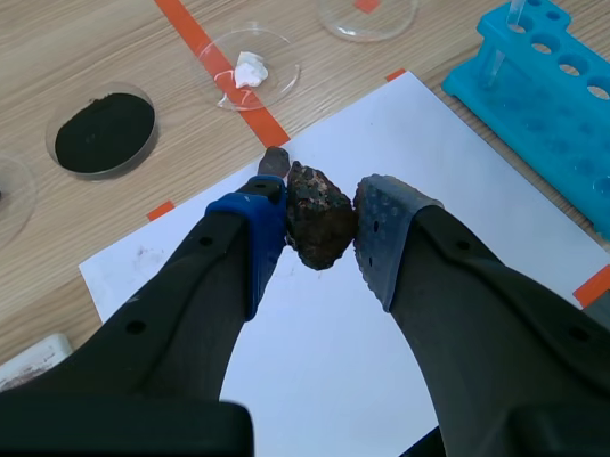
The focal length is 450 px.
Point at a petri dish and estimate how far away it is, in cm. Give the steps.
Location: (366, 3)
Opposite edges: (318, 3), (417, 3)
Size in pixels = 417 - 318 = 99 px
Real size ≈ 9.0 cm
Depth = focal length · real size / size in pixels = 450 · 9.0 / 99 = 40.9 cm
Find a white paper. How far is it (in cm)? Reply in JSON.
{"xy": [324, 370], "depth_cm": 26.9}
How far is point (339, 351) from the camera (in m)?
0.27
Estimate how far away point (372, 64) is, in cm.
37.7
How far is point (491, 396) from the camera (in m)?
0.08
